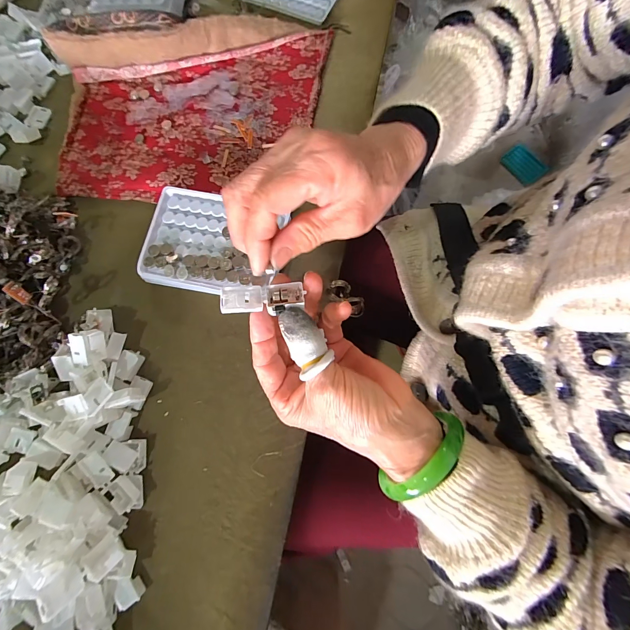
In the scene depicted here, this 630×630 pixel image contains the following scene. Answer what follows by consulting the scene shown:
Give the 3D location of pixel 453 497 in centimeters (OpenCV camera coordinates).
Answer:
(8.8, 11.8, 21.6)

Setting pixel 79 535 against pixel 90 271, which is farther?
pixel 90 271

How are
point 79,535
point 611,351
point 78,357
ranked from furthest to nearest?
point 78,357
point 79,535
point 611,351

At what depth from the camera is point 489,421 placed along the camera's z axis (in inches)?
11.72

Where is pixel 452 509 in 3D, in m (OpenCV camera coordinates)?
(0.088, 0.127, 0.218)

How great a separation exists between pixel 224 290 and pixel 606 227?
20.4cm

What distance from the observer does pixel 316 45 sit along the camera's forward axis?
1.199ft

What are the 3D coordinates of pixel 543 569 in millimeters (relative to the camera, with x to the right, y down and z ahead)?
(143, 162, 216)

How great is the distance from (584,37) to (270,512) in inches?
16.61

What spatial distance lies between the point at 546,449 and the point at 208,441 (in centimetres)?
26.1

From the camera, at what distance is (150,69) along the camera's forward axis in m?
0.35

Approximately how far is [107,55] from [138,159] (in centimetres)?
11.5

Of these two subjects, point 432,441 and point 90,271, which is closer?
point 432,441

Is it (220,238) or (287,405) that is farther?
(220,238)

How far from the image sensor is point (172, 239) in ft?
0.99

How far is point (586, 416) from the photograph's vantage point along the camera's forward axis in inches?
7.11

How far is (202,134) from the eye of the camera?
343 millimetres

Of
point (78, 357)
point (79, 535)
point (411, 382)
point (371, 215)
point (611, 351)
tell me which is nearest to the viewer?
point (611, 351)

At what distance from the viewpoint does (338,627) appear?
0.64 m

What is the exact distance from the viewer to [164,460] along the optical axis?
10.92 inches

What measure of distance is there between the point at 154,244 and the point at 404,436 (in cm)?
27.0

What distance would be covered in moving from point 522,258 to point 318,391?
0.16 m

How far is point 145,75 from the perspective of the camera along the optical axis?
0.35 meters
